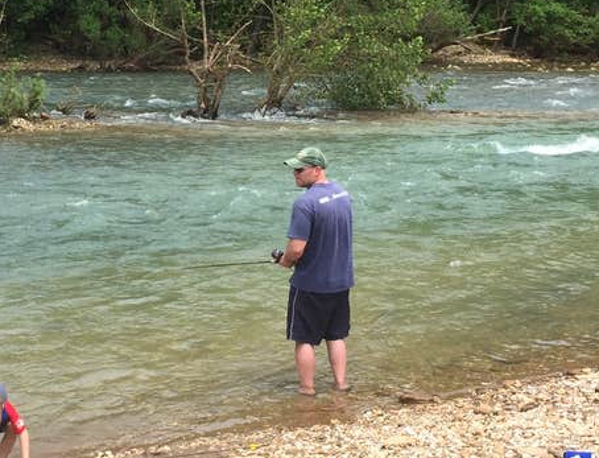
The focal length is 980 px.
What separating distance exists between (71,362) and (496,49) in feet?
124

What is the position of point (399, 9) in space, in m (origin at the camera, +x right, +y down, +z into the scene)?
(2.69, -5.94, 26.35)

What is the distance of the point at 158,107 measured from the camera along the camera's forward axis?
1070 inches

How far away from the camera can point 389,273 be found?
1232 centimetres

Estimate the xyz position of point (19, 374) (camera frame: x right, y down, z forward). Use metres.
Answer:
(-2.53, 1.30, 8.77)

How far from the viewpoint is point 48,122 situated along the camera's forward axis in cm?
2390

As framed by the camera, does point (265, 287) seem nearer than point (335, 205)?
No

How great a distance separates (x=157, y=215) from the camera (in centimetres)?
1516

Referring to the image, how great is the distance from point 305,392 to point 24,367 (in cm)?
261

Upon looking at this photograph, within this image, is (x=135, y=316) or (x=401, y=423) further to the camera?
(x=135, y=316)

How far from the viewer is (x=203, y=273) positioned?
1215 centimetres

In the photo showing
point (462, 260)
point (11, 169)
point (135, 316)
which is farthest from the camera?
point (11, 169)

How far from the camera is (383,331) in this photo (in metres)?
10.2

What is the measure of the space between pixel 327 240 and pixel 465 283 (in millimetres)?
4254

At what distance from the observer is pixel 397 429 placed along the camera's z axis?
7.52 m

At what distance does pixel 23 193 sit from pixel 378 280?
23.9ft

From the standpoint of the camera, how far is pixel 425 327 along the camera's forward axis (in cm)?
1039

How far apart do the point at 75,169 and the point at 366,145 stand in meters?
6.48

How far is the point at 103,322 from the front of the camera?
1023 cm

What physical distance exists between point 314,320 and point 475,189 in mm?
9632

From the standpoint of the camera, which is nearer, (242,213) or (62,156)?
(242,213)

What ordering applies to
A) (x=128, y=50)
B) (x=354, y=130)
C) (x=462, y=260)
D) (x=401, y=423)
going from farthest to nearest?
(x=128, y=50), (x=354, y=130), (x=462, y=260), (x=401, y=423)

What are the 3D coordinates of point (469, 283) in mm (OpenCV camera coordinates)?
(2033, 639, 12031)
